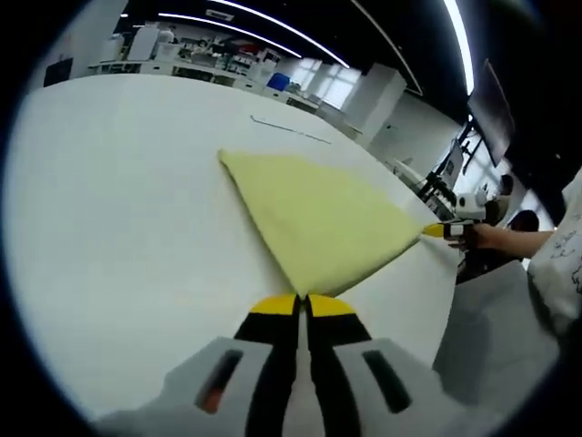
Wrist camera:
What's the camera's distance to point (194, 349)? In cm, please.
7.5 centimeters
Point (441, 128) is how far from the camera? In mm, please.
3484 millimeters
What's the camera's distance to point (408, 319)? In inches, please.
6.5 inches
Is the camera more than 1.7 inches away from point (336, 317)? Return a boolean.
True
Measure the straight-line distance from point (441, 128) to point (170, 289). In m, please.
5.456 meters
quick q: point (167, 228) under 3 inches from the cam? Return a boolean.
False
